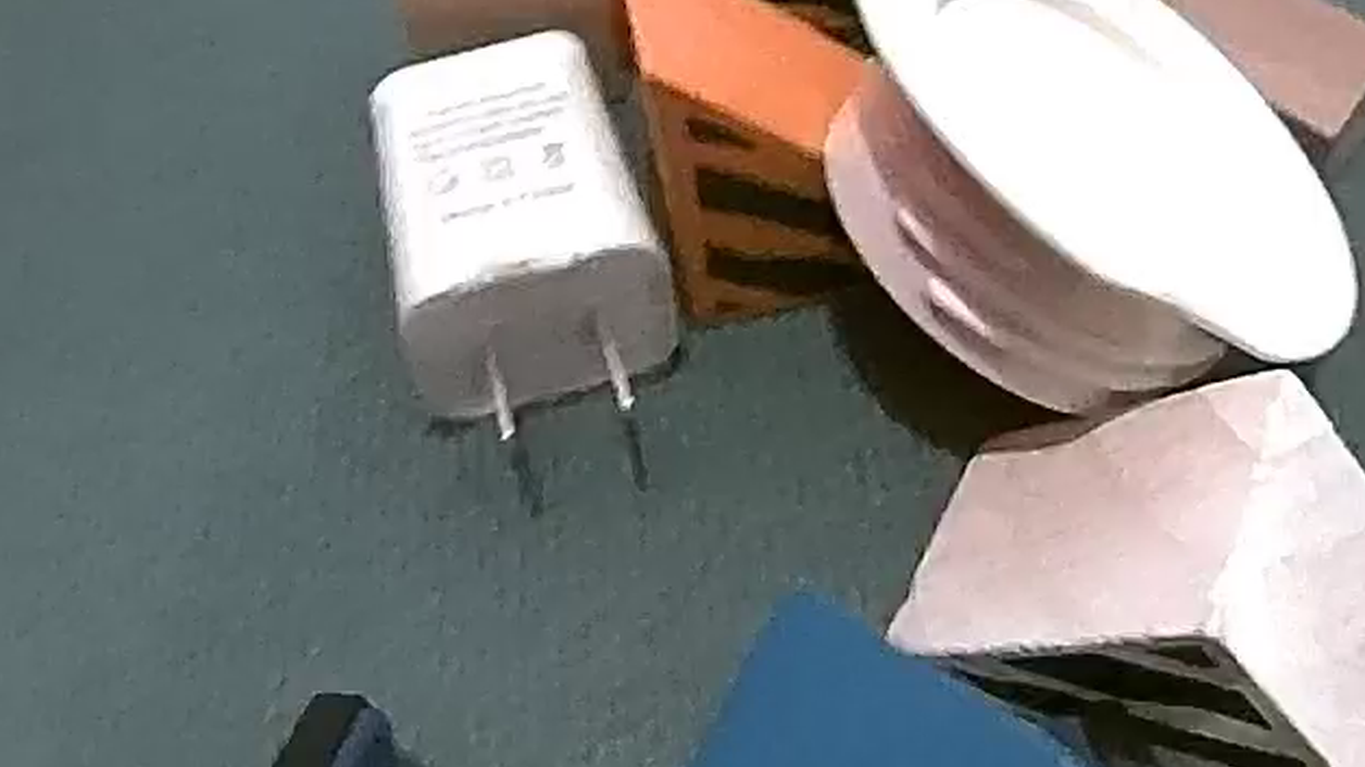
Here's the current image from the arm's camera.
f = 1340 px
### Suppose the frame gets spun around a half turn. Would the pale striped wedge then be to the right or left of the white charger plug?
left

### Suppose this picture is shown in a mirrored, selfie-style preview. Does the pale striped wedge appear on the left or right side of the white charger plug?
left

### Which half of the picture would contain the part of the white dish at (1087, 161), right or left, after a flip that keeps the top and bottom edges where they are?
left

### If you pan a magnifier upward starting at the photo's bottom edge, which of the white charger plug or the pale striped wedge does it pass over first?
the pale striped wedge

### Would lifting the white dish at (1087, 161) straight up in the picture leave it on the right side of the image?
yes

